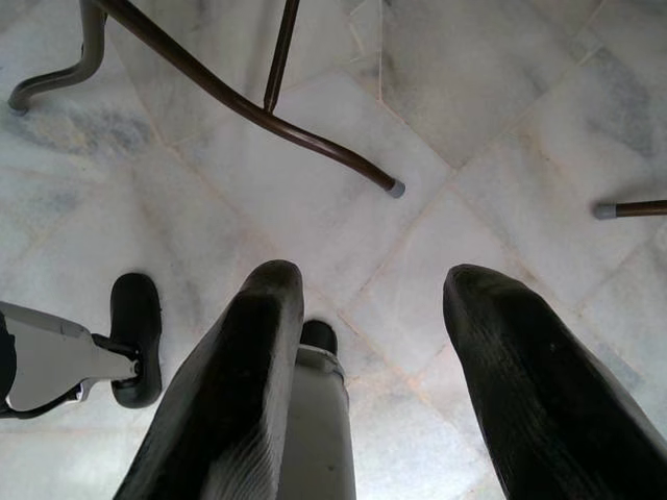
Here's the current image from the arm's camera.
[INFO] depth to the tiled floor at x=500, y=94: 69 cm.
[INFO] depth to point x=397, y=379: 64 cm.
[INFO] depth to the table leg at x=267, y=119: 54 cm.
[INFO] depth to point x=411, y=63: 70 cm.
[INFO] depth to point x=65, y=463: 62 cm.
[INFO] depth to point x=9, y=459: 62 cm.
